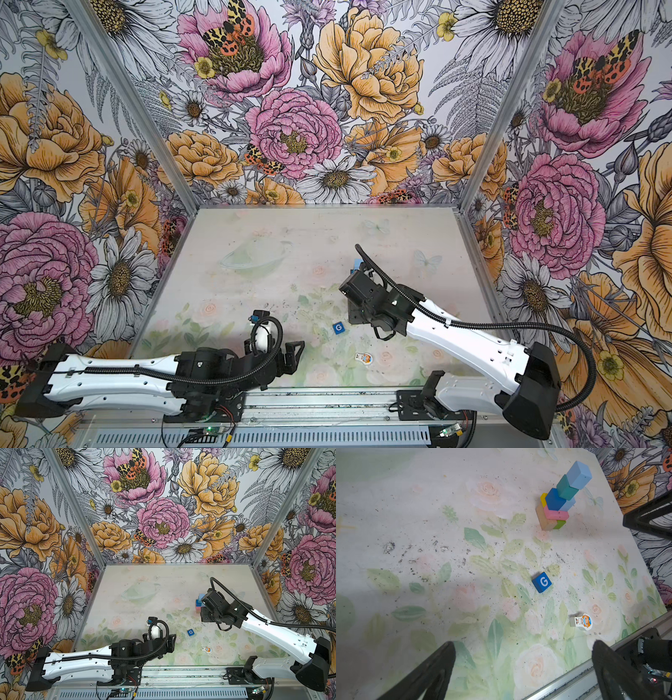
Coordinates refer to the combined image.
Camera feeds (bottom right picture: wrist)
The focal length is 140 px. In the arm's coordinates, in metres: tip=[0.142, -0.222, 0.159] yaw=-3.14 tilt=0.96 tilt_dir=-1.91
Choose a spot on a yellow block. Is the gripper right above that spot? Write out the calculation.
Yellow block: pixel (543, 499)
Spot straight below the gripper: (480, 643)
Gap right in the image ~ 0.103 m
Gap up in the image ~ 0.285 m
Image right, in the arm's axes = (cos(yaw), sin(yaw)) = (cos(-3.14), sin(-3.14)) = (-1.000, -0.002)
Image up, in the arm's axes = (-sin(yaw), cos(yaw)) = (0.002, -1.000)
Move = gap right * image right + gap up * image up = 0.103 * (-1.000, -0.002) + 0.285 * (0.002, -1.000) = (-0.102, -0.285) m
Goal = tip + move = (0.142, -0.222) + (-0.102, -0.285) = (0.040, -0.507) m
Length of the move = sqrt((-0.102)**2 + (-0.285)**2) = 0.303 m
Lined up (within 0.02 m)? 0.303 >= 0.02, so no
